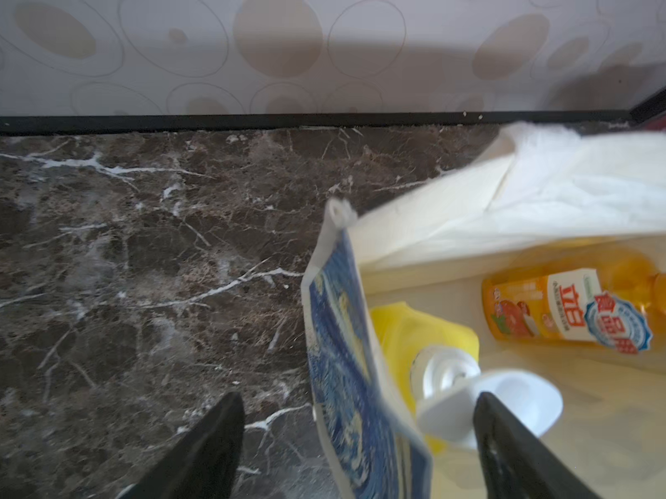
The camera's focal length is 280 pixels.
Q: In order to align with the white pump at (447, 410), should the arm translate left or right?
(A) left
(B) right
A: B
